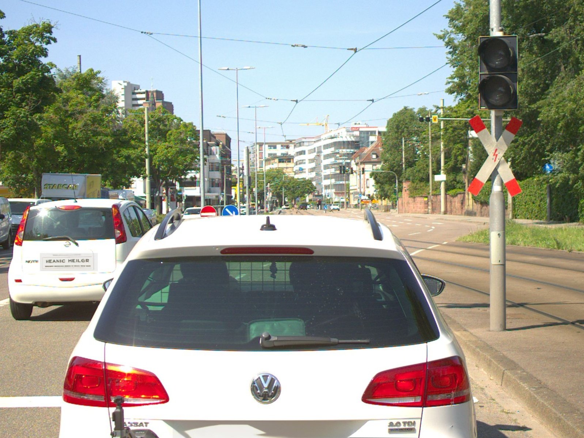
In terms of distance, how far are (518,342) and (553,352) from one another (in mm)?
825

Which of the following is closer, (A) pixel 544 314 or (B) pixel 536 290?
(A) pixel 544 314

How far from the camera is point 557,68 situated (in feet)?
198

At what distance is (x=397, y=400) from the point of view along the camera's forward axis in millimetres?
4539

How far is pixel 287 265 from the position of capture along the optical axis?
4688 millimetres

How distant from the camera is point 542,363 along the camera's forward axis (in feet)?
33.9

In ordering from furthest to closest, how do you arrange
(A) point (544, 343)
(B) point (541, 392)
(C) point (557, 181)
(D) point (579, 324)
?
(C) point (557, 181) > (D) point (579, 324) > (A) point (544, 343) > (B) point (541, 392)

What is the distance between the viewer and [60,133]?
64.6 metres

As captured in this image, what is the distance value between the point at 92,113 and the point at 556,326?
5394 cm

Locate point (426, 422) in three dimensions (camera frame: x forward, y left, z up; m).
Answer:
(4.40, -0.47, -0.71)

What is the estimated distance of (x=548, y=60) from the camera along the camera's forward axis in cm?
5760

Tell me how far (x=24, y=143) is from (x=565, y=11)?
24416 mm

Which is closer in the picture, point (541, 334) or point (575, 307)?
point (541, 334)

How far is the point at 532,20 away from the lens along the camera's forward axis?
55.2 meters

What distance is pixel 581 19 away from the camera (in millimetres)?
54069

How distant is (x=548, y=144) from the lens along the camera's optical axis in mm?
58346

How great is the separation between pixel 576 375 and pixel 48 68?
154 ft

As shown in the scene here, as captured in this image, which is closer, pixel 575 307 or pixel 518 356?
pixel 518 356

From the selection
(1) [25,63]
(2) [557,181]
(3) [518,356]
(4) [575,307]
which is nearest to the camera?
(3) [518,356]

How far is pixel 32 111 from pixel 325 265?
49741mm

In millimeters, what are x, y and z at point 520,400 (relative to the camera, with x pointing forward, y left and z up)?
(9345, -1708, -1351)

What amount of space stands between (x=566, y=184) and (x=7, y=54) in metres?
29.9

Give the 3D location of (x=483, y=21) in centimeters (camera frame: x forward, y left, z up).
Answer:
(5744, -882, 901)
